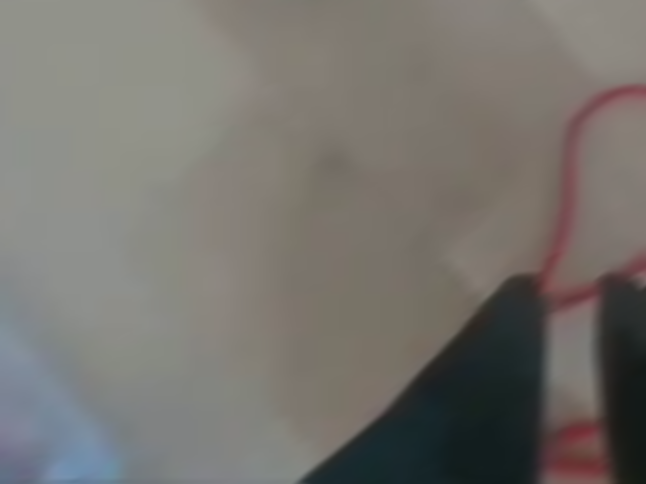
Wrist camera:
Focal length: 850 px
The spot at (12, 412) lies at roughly 7.6 in from the camera.
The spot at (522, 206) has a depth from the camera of 6.4 in.
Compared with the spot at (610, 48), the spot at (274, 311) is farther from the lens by 1.0 in.
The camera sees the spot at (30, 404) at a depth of 7.6 in.
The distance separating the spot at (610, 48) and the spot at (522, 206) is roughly 1.4 in.
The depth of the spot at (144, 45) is 6.9 in.
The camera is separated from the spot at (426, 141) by 6.5 in.
